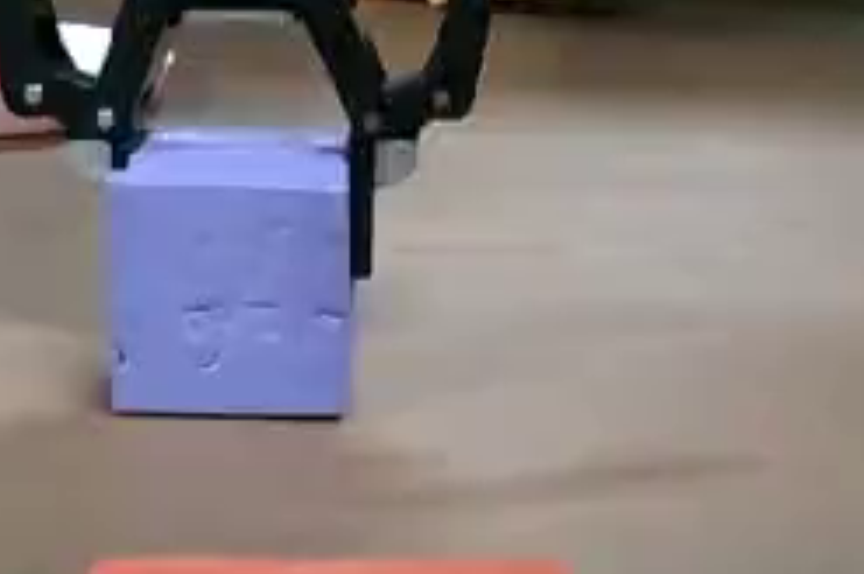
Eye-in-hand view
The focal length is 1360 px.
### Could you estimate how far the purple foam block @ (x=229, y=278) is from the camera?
33.4 centimeters

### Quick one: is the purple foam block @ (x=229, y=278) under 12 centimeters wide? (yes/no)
yes

